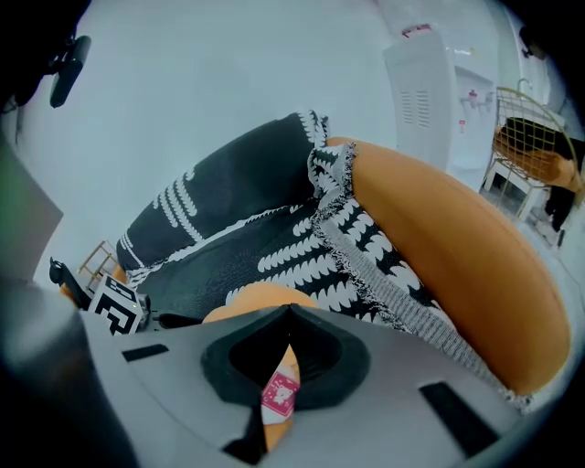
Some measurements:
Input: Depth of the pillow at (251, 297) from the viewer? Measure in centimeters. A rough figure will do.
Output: 19 cm.
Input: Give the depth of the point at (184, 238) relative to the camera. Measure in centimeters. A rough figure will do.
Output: 53 cm.
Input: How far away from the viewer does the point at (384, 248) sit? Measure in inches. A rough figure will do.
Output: 7 in.
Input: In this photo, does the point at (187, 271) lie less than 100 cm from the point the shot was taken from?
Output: Yep.
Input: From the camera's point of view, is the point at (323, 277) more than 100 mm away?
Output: Yep.
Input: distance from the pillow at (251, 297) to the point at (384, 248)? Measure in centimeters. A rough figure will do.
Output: 21 cm.
